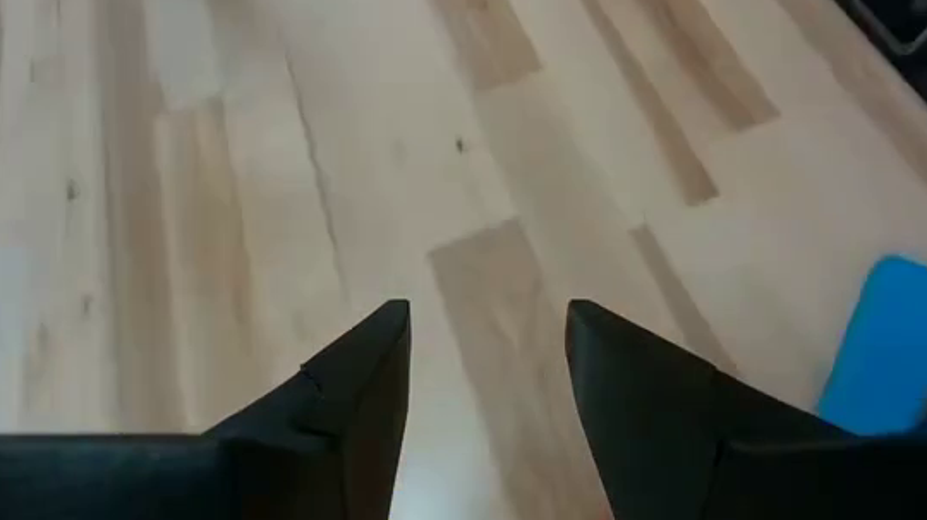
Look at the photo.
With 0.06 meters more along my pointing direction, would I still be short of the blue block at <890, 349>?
yes
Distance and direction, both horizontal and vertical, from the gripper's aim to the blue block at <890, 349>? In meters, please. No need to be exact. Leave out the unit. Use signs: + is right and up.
[0.15, -0.05]
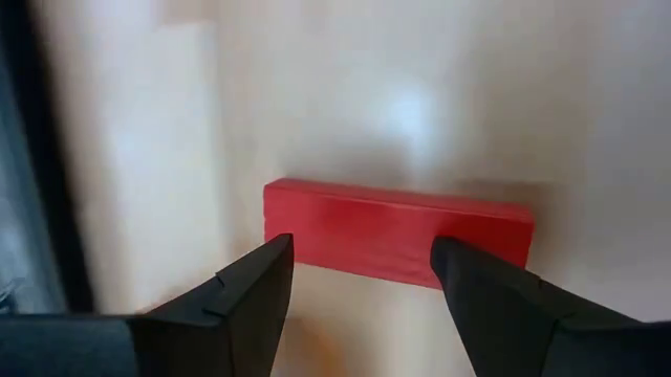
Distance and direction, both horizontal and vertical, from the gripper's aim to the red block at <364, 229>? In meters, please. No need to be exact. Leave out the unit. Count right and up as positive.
[0.00, 0.01]
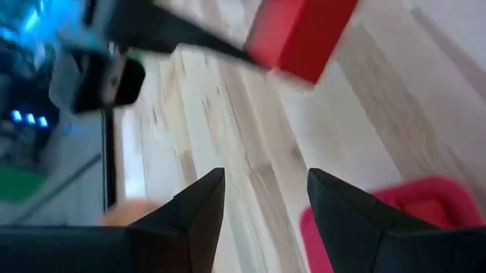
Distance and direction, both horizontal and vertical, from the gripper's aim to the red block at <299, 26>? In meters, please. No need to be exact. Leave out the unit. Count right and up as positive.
[0.01, 0.07]
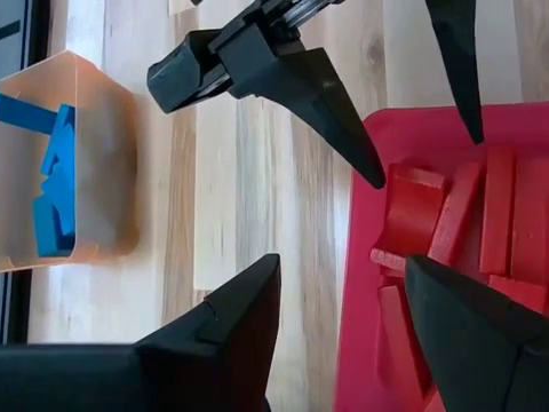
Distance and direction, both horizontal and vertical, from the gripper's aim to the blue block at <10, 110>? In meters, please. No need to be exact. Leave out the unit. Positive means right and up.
[-0.30, 0.02]
